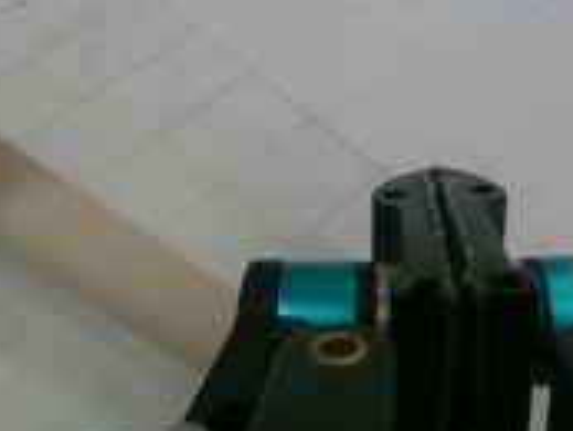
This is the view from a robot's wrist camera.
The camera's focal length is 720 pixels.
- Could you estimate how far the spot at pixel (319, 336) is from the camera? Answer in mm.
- From the lens, the spot at pixel (319, 336) is about 71 mm away.
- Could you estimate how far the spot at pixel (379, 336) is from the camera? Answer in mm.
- From the lens, the spot at pixel (379, 336) is about 69 mm away.
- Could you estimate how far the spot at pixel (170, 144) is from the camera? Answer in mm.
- From the lens, the spot at pixel (170, 144) is about 148 mm away.
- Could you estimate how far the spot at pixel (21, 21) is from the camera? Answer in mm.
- From the lens, the spot at pixel (21, 21) is about 173 mm away.
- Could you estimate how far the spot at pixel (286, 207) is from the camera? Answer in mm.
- From the lens, the spot at pixel (286, 207) is about 136 mm away.
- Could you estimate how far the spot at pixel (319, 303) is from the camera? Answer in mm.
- From the lens, the spot at pixel (319, 303) is about 81 mm away.
